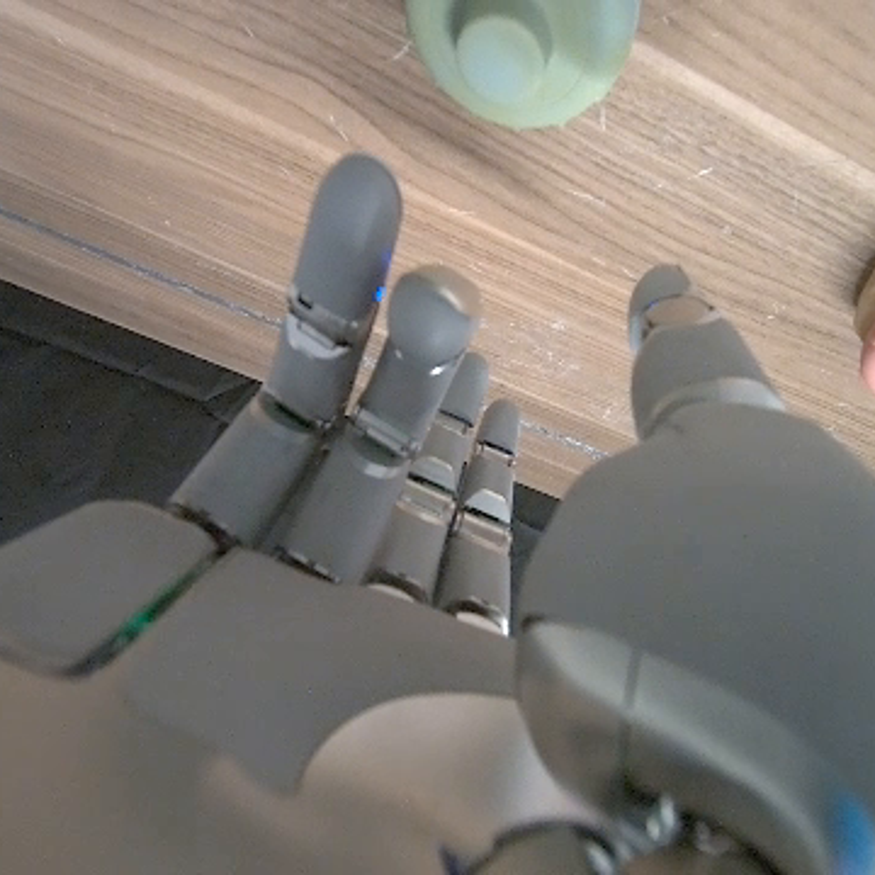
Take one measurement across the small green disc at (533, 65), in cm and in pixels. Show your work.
True span ≈ 5.8 cm
Edge pixels: (424, 65), (623, 65)
Span in pixels = 623 − 424 = 199 px
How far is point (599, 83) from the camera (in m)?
0.151
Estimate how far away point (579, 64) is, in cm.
14.5
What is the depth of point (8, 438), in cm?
65.7
